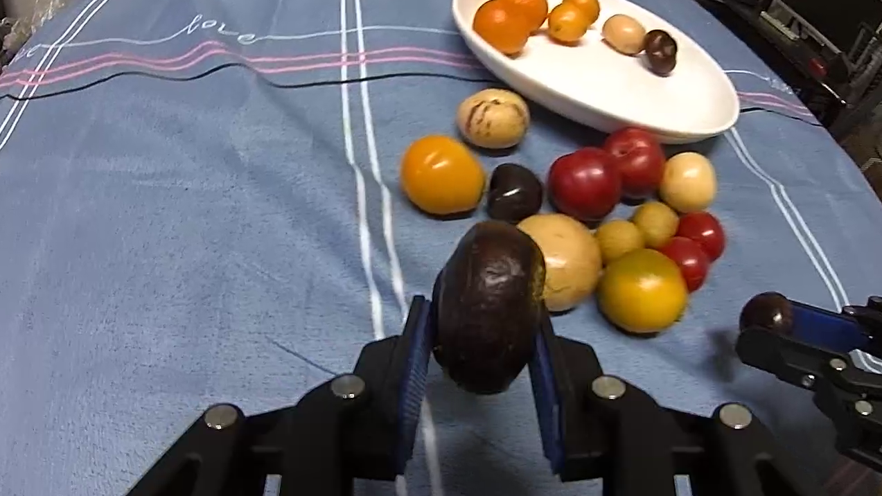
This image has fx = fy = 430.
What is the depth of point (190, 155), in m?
0.199
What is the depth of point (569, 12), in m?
0.335
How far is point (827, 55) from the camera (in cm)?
103.0
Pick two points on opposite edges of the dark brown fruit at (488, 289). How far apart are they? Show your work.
Actual size ~ 4.4 cm
Edges: (481, 394), (494, 221)
Apparent size = sqrt((494 - 481)**2 + (394 - 221)**2) = 173 px
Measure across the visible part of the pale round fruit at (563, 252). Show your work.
Actual size ~ 4.1 cm
Edges: (550, 214), (581, 301)
Apparent size = sqrt((581 - 550)**2 + (301 - 214)**2) = 92 px
